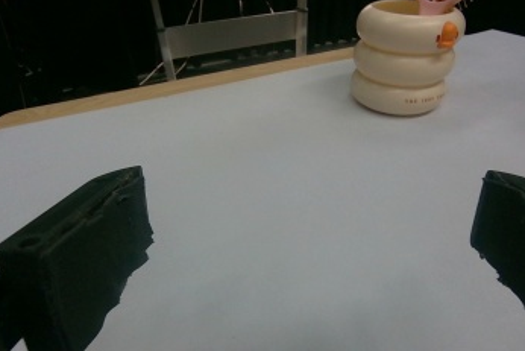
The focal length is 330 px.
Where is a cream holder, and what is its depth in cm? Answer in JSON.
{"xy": [402, 53], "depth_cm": 30.9}
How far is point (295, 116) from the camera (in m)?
0.351
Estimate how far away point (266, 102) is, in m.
0.379
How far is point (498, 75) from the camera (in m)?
0.431
